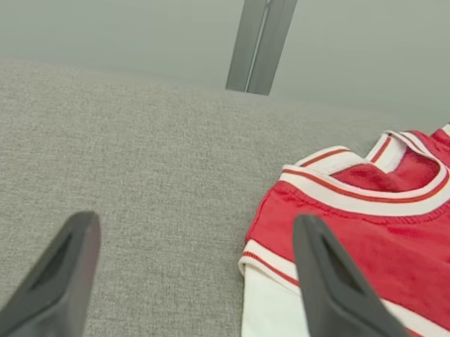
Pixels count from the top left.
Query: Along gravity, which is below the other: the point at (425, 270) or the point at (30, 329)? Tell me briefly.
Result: The point at (425, 270) is lower.
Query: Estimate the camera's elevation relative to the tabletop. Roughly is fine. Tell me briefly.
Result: The camera is at 7 in.
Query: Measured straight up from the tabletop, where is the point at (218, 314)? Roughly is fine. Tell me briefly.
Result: It's 0 in up.
